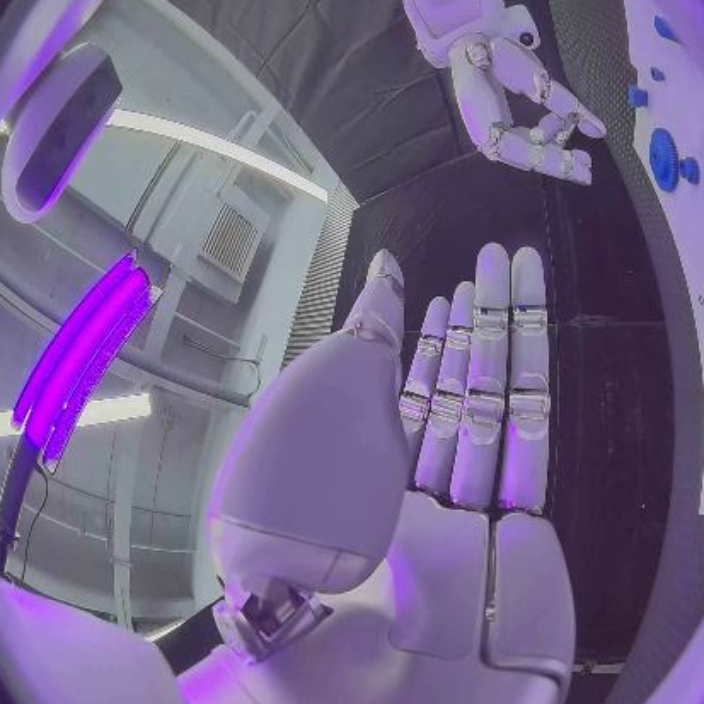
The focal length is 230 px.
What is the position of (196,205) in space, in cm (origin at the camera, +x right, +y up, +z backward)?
(-134.3, 100.3, -157.9)

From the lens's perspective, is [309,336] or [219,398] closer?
[309,336]

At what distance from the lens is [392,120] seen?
3.084ft

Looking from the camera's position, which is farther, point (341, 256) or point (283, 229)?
point (283, 229)

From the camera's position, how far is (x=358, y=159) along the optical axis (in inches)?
46.50

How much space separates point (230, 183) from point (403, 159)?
1505 mm

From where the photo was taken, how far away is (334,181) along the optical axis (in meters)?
1.815

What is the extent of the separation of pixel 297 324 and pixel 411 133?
119.9cm

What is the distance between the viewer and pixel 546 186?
0.612 m

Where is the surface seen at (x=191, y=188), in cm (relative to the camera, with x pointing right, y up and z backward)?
(-138.2, 111.3, -151.5)

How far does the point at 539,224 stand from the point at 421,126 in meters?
0.706

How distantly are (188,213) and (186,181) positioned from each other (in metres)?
0.271

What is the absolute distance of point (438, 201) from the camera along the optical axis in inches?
38.25

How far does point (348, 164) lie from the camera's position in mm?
1228

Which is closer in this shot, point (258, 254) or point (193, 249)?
point (193, 249)

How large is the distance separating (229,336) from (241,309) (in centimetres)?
26.8

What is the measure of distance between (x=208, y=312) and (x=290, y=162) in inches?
60.78

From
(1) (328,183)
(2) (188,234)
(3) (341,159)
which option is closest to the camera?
(3) (341,159)

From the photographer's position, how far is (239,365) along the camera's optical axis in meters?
2.078

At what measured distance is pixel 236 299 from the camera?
2.099m

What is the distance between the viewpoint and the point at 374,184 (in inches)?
50.74

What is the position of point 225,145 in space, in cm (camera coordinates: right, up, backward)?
(-79.6, 102.0, -109.5)

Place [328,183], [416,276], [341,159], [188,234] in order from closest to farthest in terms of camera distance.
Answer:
[416,276] < [341,159] < [188,234] < [328,183]
